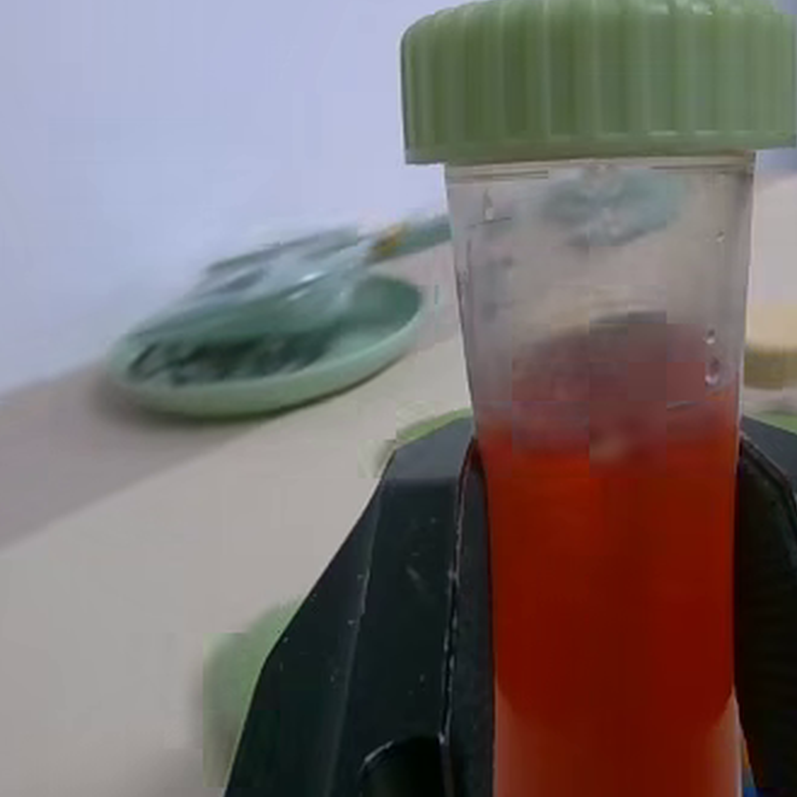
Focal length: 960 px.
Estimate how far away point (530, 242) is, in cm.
7.8
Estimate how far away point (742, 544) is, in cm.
8.6
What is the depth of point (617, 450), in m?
0.08
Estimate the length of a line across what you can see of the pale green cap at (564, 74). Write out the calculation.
Real span ~ 3.1 cm
Endpoints: (404, 81), (793, 65)
Apparent span = sqrt((793 - 404)**2 + (81 - 65)**2) = 389 px
